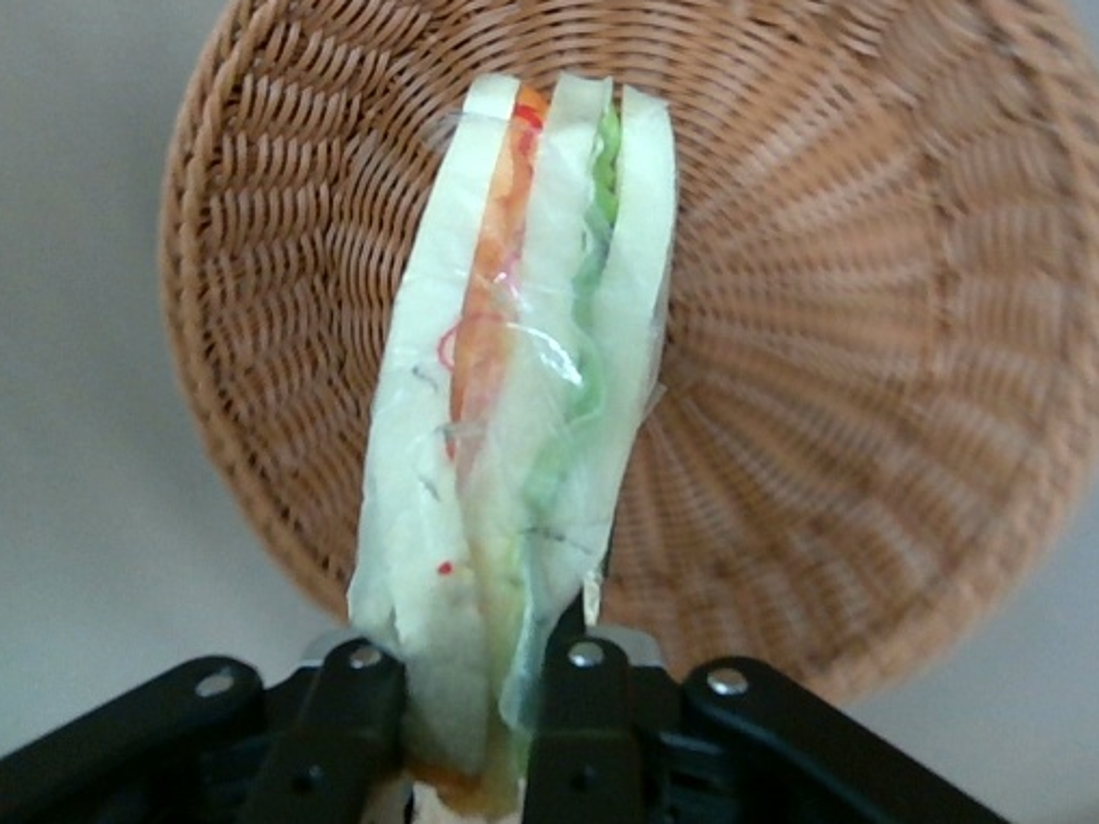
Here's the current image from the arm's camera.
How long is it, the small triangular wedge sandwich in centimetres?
13 centimetres
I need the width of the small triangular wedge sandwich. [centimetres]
4 centimetres
